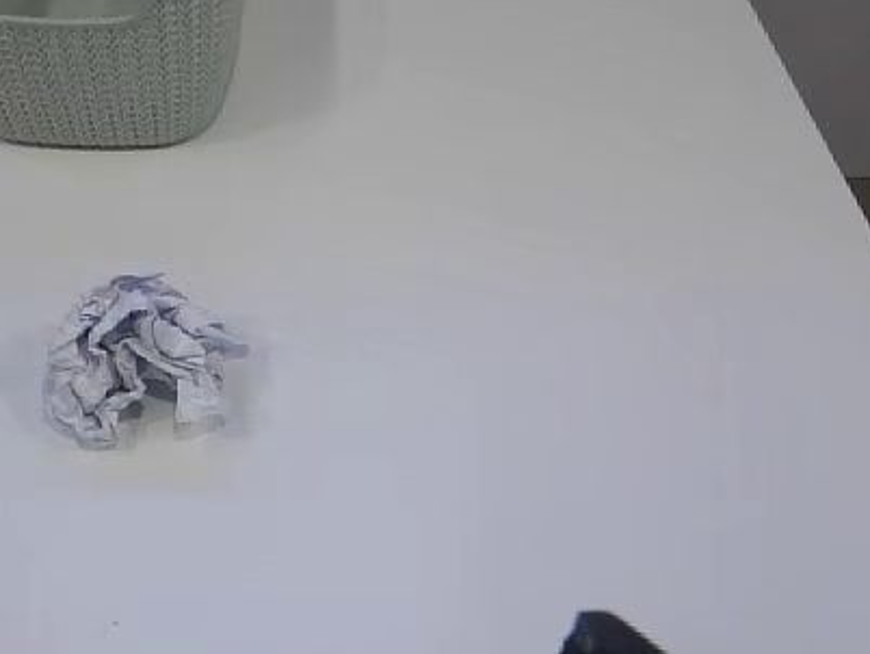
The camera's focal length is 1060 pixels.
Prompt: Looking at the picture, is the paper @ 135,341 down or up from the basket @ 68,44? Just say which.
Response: Down.

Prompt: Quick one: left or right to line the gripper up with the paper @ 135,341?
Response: Left.

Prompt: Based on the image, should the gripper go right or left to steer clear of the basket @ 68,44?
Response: Right.

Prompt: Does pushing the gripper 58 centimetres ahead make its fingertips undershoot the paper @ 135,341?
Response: Nope.

